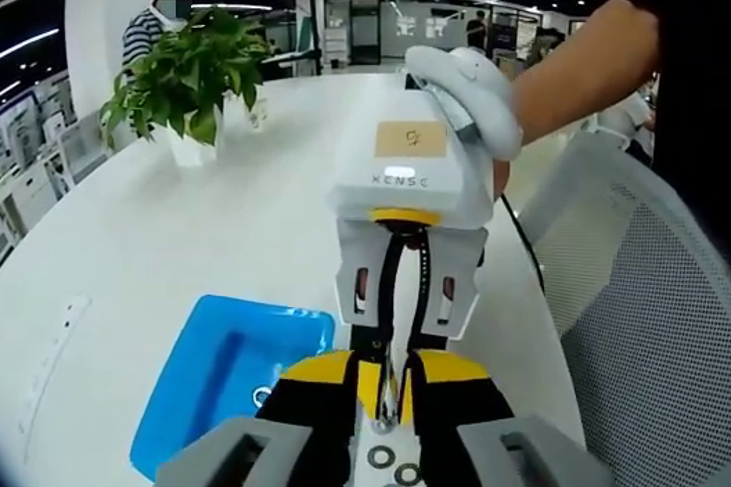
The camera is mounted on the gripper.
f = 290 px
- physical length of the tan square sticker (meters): 0.024
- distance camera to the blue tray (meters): 0.227
